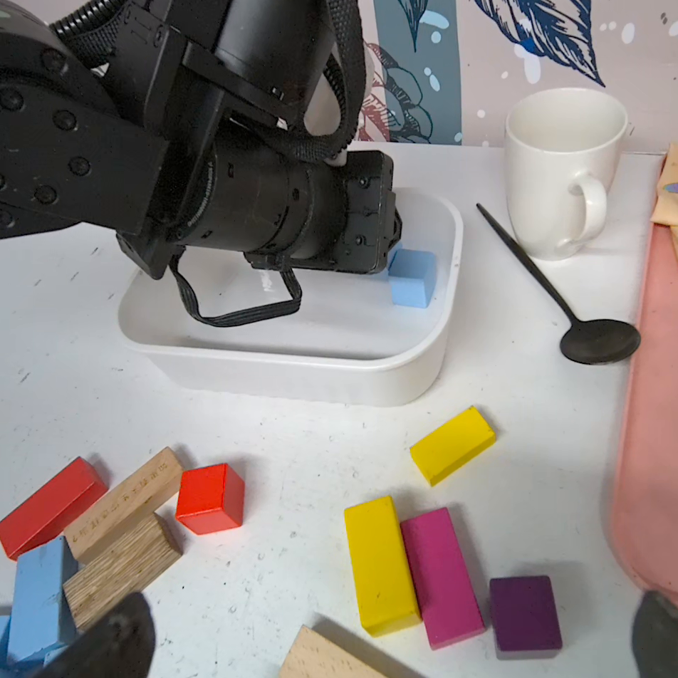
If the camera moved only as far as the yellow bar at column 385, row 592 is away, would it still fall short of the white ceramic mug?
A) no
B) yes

B

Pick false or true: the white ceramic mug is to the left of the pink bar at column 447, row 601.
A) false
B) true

A

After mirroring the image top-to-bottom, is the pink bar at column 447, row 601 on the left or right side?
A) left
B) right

B

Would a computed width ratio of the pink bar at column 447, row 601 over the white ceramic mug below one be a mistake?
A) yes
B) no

B

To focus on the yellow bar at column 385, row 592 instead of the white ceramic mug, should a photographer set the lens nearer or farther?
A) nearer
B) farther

A

